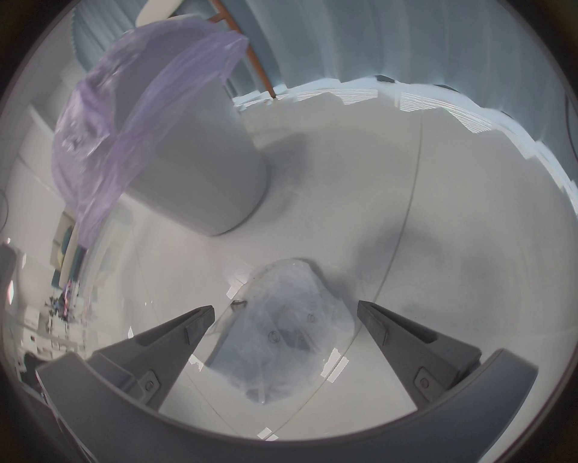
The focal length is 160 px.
> From the camera, how far is pixel (x=285, y=276)?
(a) 11.1 cm
(b) 15.6 cm
(c) 21.9 cm
(b) 15.6 cm
> Does pixel (x=201, y=240) fall at a range of less than 10 cm from the camera?
(a) Yes
(b) No
(b) No
> Is pixel (x=338, y=370) more in the foreground than pixel (x=191, y=219)?
(a) Yes
(b) No
(a) Yes
